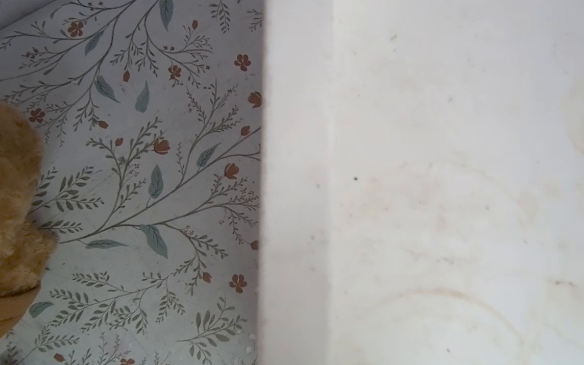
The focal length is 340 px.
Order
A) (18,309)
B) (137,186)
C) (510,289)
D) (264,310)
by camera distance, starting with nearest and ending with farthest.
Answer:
(264,310) → (510,289) → (18,309) → (137,186)

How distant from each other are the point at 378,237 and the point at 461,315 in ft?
0.112

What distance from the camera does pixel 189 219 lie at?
0.334 meters

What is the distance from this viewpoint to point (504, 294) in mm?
101

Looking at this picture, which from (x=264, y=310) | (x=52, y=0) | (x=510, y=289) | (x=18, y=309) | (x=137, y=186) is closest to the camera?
(x=264, y=310)

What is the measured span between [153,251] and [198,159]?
0.093 m

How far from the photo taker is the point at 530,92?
0.109 m

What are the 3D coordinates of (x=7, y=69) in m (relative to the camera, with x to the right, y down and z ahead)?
(-0.283, -0.104, 0.367)

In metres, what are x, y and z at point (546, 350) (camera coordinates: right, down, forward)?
(0.078, 0.048, 0.097)

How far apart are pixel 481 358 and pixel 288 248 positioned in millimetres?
74

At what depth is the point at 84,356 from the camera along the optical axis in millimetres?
315

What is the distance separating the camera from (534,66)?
0.110 metres

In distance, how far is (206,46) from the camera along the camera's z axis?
36.4 centimetres

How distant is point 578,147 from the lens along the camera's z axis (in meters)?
0.106

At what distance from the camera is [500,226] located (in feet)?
0.341

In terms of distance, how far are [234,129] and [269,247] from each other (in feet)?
0.942

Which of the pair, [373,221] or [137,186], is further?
[137,186]

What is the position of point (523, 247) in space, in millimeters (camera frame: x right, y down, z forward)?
(72, 19, 103)

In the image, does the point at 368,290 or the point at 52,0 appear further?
the point at 52,0

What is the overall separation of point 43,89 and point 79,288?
0.189 m

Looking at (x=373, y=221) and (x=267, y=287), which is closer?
(x=267, y=287)

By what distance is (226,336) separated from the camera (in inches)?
12.37

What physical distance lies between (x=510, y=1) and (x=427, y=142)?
0.169 ft
